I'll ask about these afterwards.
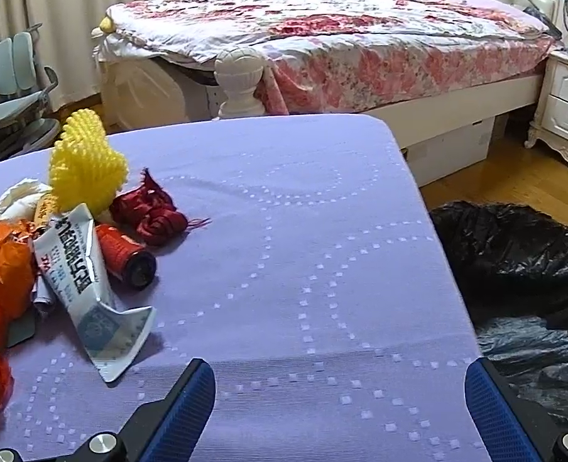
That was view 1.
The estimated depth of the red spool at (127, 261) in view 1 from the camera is twenty centimetres.
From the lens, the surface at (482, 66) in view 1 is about one hundred eighteen centimetres away.
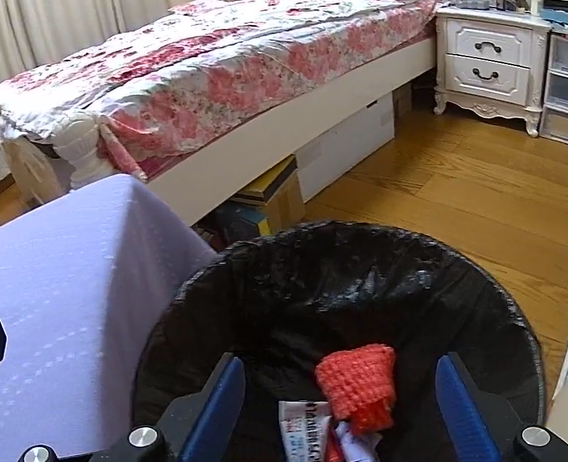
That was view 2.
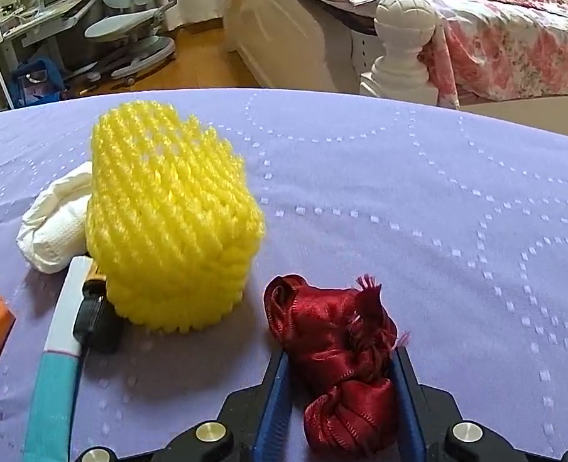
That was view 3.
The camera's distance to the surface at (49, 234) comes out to sixteen centimetres.
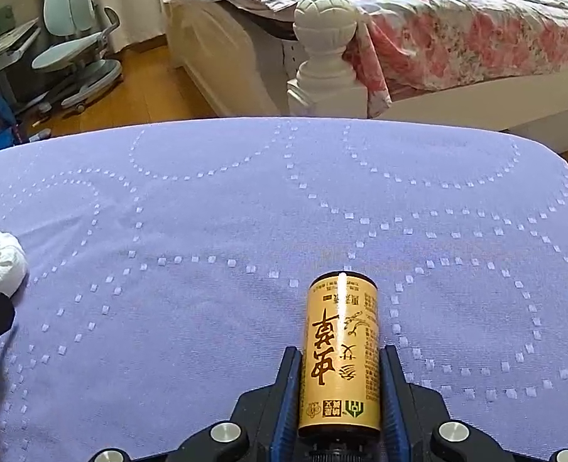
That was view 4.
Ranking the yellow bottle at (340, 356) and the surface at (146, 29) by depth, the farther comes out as the surface at (146, 29).
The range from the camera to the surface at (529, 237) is fifteen centimetres.
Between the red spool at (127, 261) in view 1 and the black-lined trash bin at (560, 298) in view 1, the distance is thirty-nine centimetres.
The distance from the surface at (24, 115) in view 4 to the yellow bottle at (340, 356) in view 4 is two hundred seventy-five centimetres.
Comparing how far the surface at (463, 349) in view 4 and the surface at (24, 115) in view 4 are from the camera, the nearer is the surface at (463, 349) in view 4.
